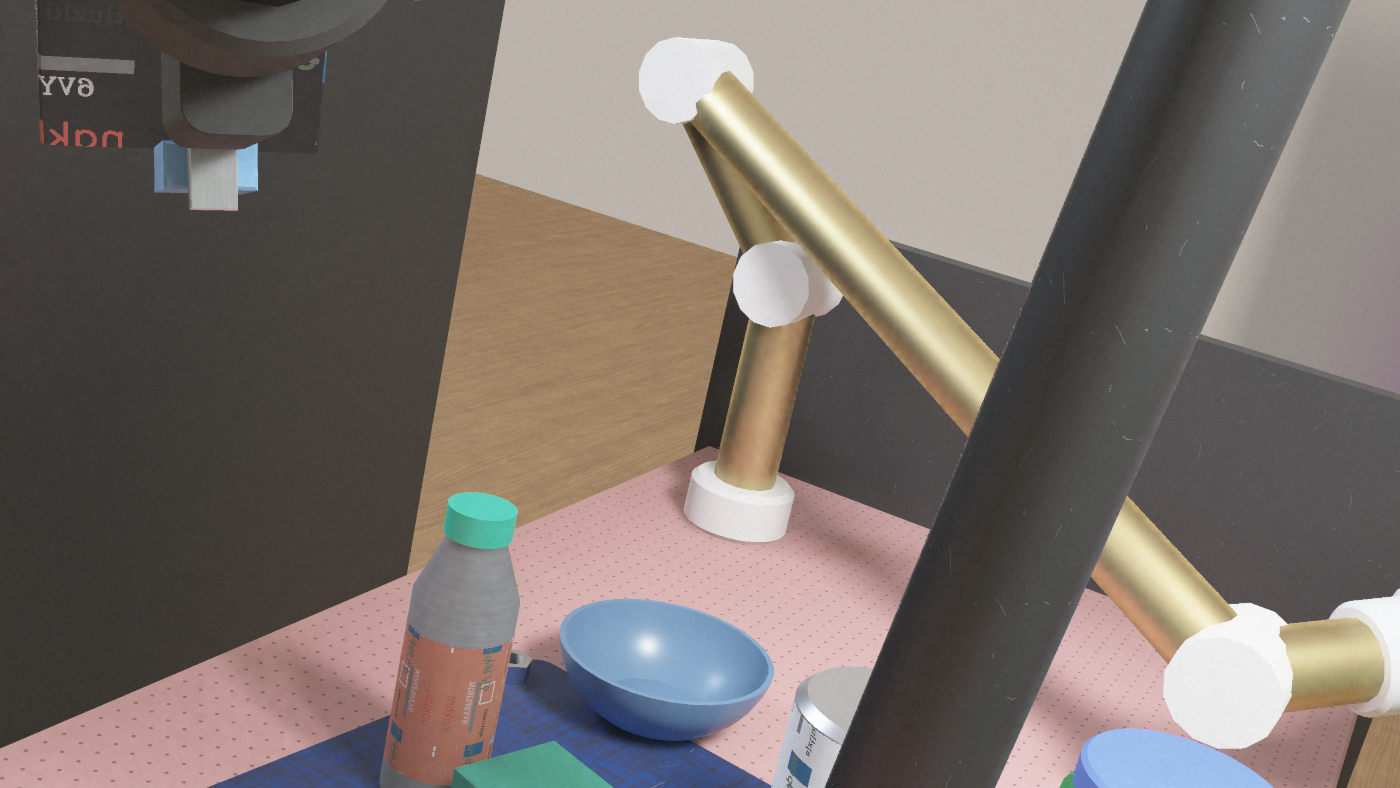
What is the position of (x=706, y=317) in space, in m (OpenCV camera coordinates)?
(0.019, -0.223, 4.666)

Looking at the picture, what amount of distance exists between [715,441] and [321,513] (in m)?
0.33

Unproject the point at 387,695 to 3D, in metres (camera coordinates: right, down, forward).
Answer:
(-0.155, 0.149, 0.792)

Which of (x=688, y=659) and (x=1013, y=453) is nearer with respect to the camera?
(x=1013, y=453)

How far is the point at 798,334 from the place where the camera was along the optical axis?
1.05m

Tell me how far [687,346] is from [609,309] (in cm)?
31.8

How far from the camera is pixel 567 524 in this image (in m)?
1.05

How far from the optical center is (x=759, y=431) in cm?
106.8

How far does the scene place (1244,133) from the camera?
0.40m

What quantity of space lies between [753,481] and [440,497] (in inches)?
76.95

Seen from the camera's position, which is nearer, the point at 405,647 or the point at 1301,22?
the point at 1301,22

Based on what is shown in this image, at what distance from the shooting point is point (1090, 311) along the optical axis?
1.380ft

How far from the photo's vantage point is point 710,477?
1.09m

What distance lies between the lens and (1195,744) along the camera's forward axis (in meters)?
0.65

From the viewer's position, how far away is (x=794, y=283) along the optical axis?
1.02 metres

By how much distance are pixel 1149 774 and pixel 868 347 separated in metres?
0.60

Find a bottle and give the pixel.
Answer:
(455,648)

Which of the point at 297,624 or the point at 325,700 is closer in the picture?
the point at 325,700
